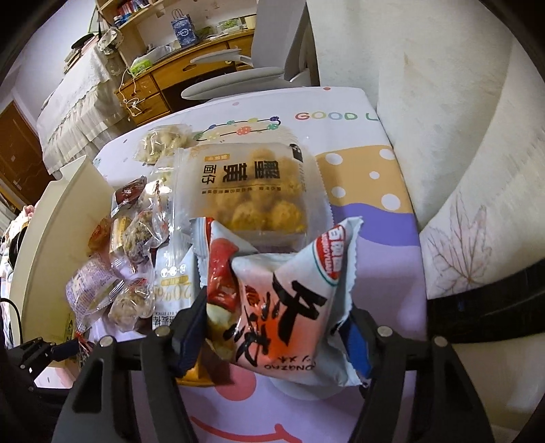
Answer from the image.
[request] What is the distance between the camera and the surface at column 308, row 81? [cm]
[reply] 47.4 centimetres
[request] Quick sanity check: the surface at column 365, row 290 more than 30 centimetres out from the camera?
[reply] no
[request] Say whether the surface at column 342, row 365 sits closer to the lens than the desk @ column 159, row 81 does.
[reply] yes
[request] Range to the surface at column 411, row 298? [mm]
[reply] 122 millimetres
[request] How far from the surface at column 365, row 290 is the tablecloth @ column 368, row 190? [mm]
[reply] 89 millimetres
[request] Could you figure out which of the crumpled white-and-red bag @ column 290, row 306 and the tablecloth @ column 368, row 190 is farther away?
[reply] the tablecloth
